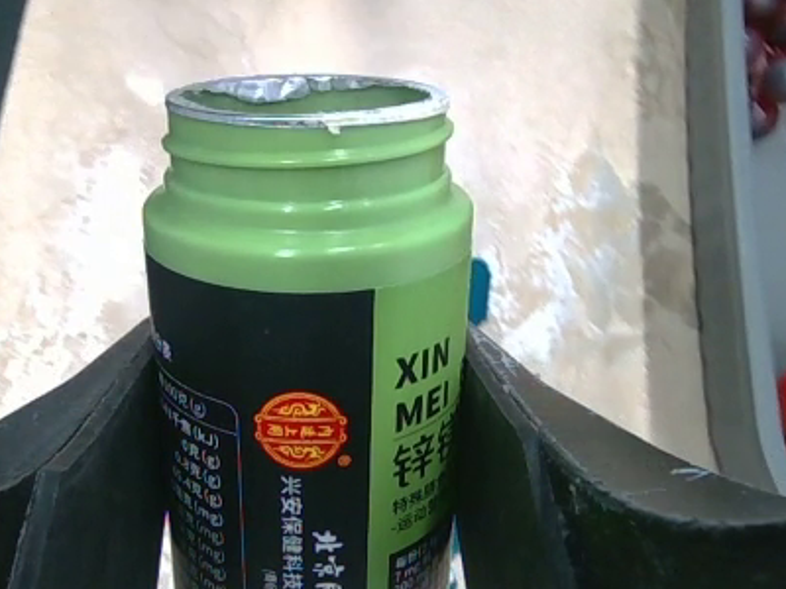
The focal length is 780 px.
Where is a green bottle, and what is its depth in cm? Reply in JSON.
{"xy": [307, 220], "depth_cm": 9.5}
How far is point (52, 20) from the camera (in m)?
0.356
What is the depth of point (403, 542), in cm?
11.4
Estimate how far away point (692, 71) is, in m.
0.350
